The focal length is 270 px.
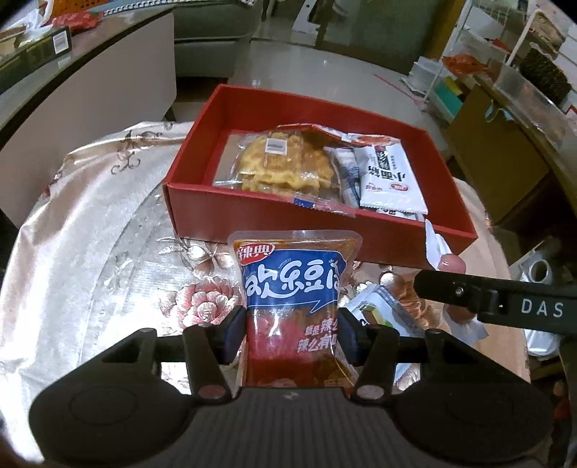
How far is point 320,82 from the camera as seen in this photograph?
106.3cm

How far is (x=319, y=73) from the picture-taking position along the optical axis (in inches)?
44.25

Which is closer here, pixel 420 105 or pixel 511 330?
pixel 511 330

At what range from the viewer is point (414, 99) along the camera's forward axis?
3.952 feet

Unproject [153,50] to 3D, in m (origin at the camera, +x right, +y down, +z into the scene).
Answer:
(-0.296, -0.431, 0.401)

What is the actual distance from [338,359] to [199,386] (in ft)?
0.313

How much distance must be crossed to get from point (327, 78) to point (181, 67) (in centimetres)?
75.3

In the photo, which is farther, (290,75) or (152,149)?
(290,75)

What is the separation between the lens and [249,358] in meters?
0.138

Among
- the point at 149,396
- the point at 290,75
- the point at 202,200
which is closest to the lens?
the point at 149,396

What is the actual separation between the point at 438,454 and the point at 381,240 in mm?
204

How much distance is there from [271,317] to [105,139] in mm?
307

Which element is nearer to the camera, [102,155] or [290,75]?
[102,155]

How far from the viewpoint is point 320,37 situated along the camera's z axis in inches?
52.06

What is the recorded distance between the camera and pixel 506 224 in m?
0.561

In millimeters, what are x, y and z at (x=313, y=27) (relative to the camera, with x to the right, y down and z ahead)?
(175, -1720, 1535)

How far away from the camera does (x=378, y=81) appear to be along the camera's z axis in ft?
4.049

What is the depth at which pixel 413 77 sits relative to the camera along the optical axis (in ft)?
4.069

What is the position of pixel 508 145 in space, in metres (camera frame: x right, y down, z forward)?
(0.581, -0.280, 0.498)

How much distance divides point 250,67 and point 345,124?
3.424ft

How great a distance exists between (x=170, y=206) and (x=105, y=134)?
0.301 meters

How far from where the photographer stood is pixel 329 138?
0.222 metres

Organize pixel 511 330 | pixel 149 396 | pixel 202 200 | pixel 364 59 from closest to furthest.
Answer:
pixel 149 396
pixel 202 200
pixel 511 330
pixel 364 59
